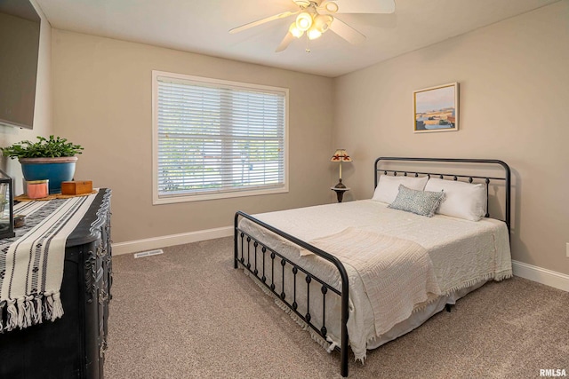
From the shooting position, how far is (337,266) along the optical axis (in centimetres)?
162

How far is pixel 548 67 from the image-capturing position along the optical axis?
2605mm

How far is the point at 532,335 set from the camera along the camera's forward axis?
1938mm

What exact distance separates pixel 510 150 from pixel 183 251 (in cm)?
375

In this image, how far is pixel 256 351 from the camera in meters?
1.82

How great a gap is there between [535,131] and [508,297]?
1543mm

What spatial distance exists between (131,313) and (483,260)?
9.63 ft

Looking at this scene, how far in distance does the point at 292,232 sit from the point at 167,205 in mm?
2112

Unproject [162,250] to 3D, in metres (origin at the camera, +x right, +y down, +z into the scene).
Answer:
(-1.53, 0.77, 3.61)

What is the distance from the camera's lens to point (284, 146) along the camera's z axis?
463 centimetres

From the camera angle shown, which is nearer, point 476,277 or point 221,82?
point 476,277

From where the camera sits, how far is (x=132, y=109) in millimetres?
3463

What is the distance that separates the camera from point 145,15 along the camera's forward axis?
108 inches

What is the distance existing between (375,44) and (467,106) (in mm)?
1258

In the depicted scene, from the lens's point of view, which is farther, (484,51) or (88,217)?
(484,51)

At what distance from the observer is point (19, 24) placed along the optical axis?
5.31 ft

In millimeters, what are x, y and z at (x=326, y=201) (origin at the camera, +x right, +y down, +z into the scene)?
(753, 206, 5148)

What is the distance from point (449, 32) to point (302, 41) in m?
1.59

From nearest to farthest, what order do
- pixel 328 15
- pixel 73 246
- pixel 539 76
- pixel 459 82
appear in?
pixel 73 246 → pixel 328 15 → pixel 539 76 → pixel 459 82

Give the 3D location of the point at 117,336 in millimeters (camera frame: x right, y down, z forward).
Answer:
(-1121, 993, 1943)

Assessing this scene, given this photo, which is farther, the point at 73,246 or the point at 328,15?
the point at 328,15

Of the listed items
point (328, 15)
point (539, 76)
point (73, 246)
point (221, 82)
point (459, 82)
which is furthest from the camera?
point (221, 82)

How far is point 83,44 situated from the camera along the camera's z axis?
3.16 meters
